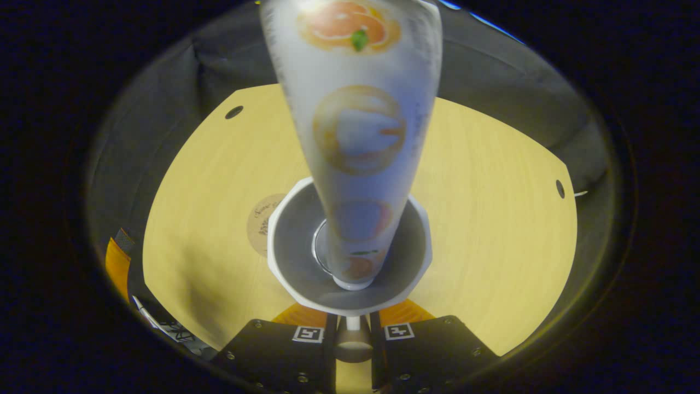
Question: Okay, the point at (439, 316) versus the wooden table at (492, 219): which one's closer to the camera?
A: the wooden table at (492, 219) B: the point at (439, 316)
Answer: B: the point at (439, 316)

Question: What's the straight distance from the point at (226, 186) over to the wooden table at (492, 219)?
A: 392 millimetres B: 203 millimetres
Answer: A: 392 millimetres

Question: Along the camera's optical axis, how much farther is the point at (430, 288) than the point at (277, 251)?
A: 45 millimetres B: 88 millimetres
Answer: B: 88 millimetres

Question: how much further back is the point at (226, 186) compared to the point at (395, 285)
A: 18 millimetres B: 72 millimetres C: 145 millimetres D: 36 millimetres
Answer: C: 145 millimetres

